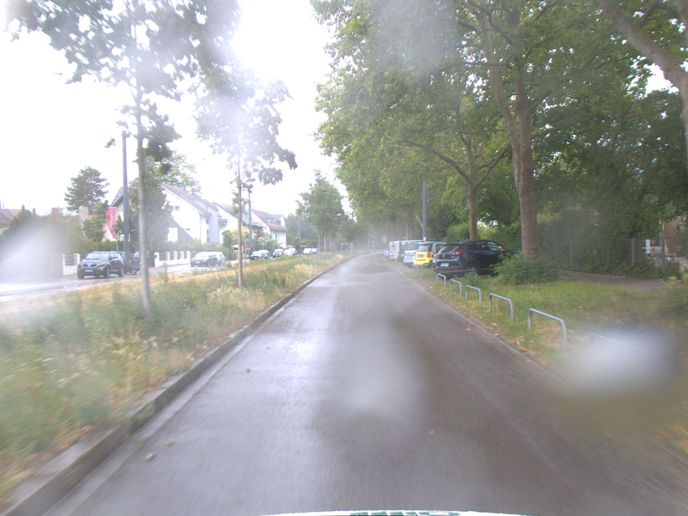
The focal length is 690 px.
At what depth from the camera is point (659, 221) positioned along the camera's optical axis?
22.7 meters

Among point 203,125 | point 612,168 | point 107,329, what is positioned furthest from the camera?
point 612,168

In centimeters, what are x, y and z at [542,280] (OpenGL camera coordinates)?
(643, -68, -2225)

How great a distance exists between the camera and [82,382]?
20.0ft

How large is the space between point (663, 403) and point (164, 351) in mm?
5343

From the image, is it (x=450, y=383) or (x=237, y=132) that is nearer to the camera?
(x=450, y=383)

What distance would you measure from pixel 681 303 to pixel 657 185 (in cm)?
1071

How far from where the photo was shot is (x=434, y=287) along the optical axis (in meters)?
22.3

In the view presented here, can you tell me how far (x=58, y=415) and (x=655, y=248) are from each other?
2062 cm

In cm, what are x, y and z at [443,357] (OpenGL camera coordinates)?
(133, -127, -922)

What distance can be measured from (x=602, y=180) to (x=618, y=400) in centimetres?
1968

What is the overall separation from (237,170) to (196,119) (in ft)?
5.22

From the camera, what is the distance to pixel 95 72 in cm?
952

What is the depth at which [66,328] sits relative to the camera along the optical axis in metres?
8.79

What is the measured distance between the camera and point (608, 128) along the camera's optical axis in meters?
28.3

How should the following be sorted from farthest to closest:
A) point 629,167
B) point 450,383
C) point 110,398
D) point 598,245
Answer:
point 598,245
point 629,167
point 450,383
point 110,398

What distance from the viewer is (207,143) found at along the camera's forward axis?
60.0ft

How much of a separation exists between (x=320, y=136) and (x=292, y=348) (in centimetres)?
2805

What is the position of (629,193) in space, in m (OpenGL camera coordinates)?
(11.13, 2.40, -26.68)

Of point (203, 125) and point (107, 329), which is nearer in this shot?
point (107, 329)

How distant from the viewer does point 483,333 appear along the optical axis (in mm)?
11668

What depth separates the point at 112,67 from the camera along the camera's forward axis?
31.2 ft

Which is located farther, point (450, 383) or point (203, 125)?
point (203, 125)
